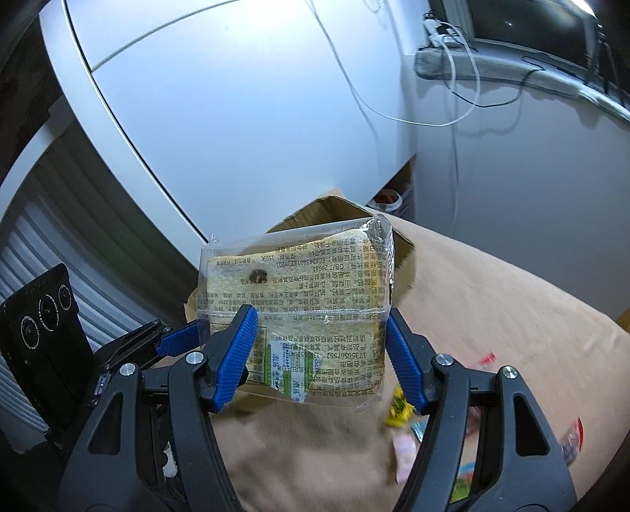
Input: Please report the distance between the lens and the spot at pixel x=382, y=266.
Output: 107 millimetres
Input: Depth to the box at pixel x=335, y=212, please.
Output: 359 millimetres
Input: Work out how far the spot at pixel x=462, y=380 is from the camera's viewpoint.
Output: 61 millimetres
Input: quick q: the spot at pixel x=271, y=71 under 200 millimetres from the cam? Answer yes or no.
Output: No
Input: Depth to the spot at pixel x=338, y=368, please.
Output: 104 millimetres
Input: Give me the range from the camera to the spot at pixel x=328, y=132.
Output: 422 millimetres
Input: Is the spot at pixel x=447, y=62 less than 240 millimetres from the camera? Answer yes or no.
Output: No
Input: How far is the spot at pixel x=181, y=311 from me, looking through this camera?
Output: 489 millimetres
